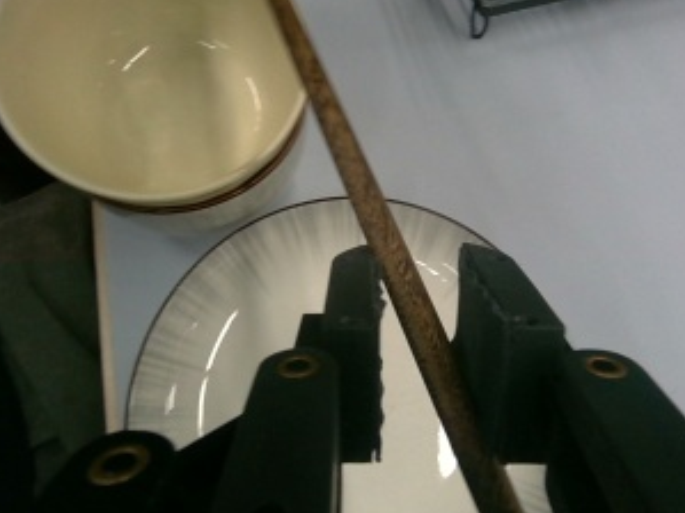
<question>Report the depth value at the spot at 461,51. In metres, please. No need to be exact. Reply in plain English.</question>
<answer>Looks like 0.32 meters.</answer>
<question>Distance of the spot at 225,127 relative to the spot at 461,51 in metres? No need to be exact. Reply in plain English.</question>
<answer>Around 0.17 meters, point to point.</answer>
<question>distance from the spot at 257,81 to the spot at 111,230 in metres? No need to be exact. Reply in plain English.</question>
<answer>Estimated: 0.11 meters.</answer>
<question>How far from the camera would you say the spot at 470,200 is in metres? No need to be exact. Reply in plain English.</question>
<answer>The spot at 470,200 sits about 0.28 meters away.</answer>
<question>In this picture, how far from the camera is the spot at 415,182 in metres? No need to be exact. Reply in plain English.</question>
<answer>Estimated at 0.28 meters.</answer>
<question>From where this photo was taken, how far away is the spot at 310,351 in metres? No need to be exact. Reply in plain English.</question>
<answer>Estimated at 0.08 meters.</answer>
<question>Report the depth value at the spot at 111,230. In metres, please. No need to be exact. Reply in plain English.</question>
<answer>Approximately 0.28 meters.</answer>
